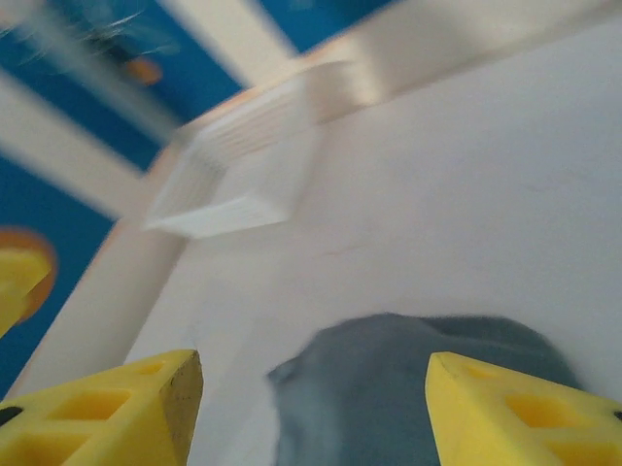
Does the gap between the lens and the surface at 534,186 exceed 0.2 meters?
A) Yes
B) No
A
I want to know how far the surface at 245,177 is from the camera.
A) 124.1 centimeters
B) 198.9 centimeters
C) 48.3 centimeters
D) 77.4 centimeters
D
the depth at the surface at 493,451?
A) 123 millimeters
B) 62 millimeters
B
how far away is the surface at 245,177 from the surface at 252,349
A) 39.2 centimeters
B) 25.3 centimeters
A
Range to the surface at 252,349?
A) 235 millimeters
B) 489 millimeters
B
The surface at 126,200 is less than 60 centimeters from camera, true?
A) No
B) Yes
A
